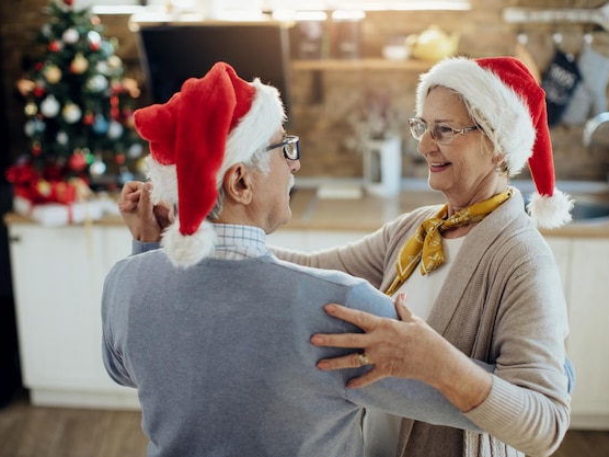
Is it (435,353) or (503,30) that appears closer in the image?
(435,353)

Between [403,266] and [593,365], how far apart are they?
175 cm

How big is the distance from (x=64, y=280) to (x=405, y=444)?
7.13 ft

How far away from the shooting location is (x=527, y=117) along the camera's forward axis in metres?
1.60

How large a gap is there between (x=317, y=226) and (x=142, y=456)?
119cm

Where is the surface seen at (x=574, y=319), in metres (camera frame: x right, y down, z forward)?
(1.12, 0.38, 3.08)

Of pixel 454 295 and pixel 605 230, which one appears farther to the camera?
pixel 605 230

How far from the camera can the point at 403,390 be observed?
1.25 meters

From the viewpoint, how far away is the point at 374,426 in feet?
5.92

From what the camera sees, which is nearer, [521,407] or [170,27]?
[521,407]

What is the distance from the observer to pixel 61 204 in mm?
3218

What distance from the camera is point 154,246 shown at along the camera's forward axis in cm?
160

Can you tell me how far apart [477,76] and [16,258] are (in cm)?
242

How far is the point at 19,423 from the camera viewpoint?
333 centimetres

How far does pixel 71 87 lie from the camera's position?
3276 millimetres

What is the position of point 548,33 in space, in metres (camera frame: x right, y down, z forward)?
(1.15, -0.92, 3.50)

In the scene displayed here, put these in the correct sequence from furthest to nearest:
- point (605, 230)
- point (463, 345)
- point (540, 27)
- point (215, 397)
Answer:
point (540, 27) → point (605, 230) → point (463, 345) → point (215, 397)

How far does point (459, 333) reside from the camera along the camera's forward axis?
60.5 inches

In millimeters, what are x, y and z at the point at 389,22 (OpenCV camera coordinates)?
(411, -997, 3597)

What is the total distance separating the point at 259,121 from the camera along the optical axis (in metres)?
1.25

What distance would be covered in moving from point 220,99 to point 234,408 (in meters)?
0.50

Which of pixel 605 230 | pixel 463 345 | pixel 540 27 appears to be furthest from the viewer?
pixel 540 27

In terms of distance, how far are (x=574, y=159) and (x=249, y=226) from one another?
110 inches
